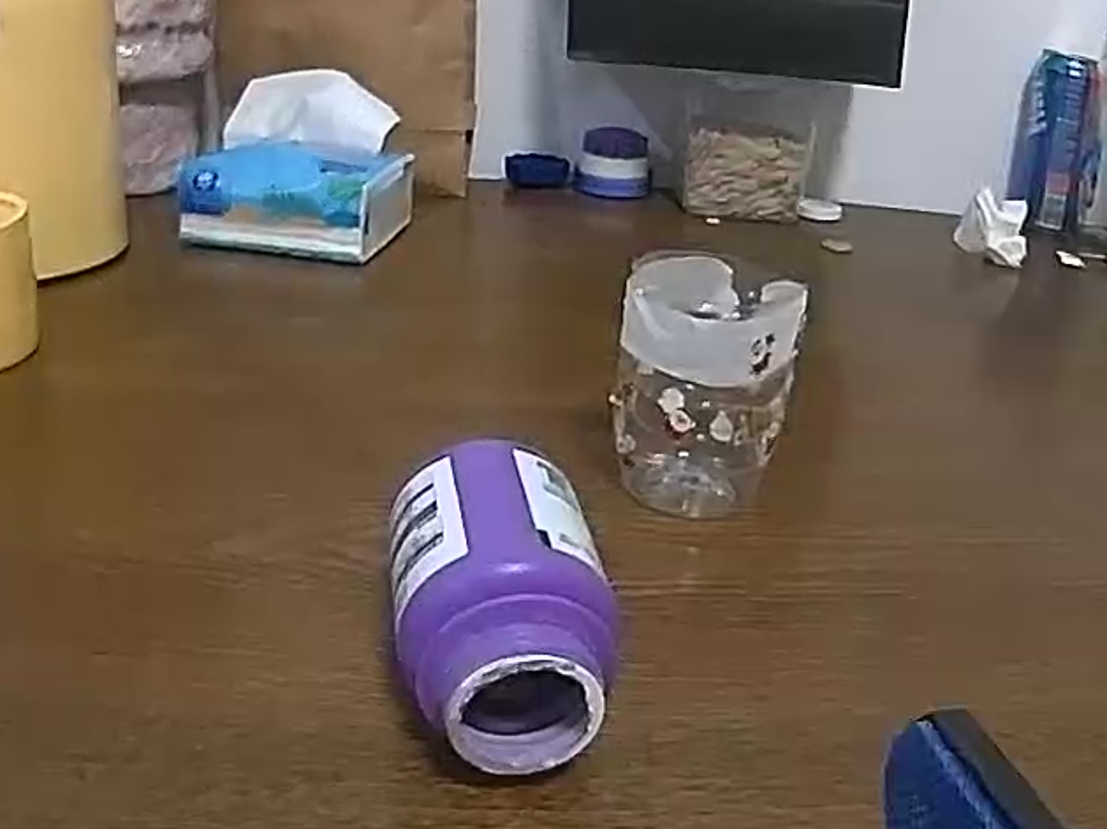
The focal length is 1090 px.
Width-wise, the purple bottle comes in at 61 millimeters.
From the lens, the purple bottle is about 278 millimeters away.
